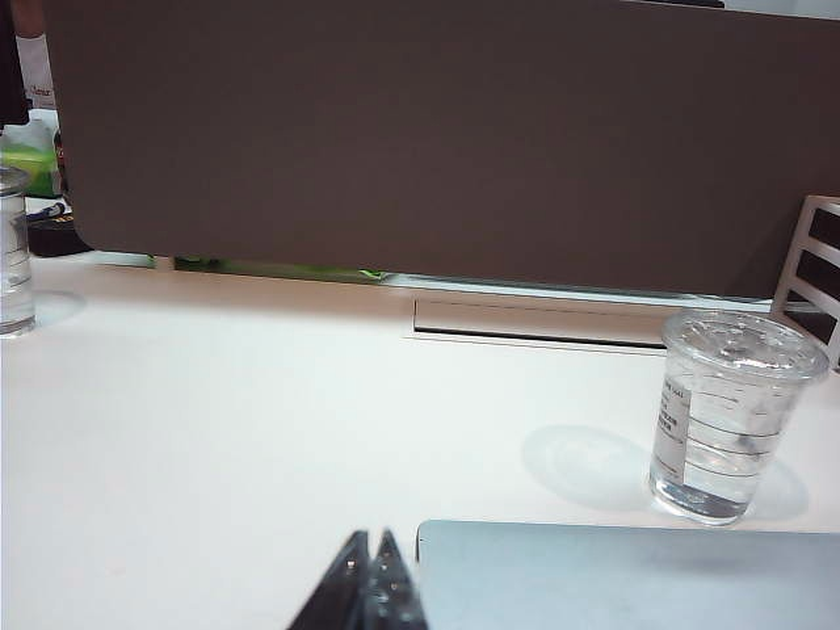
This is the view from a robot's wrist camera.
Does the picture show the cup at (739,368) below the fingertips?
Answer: no
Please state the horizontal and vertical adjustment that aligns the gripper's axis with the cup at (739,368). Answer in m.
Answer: 0.182 m to the right and 0.111 m down
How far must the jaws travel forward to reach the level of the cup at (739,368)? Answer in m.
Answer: 0.220 m
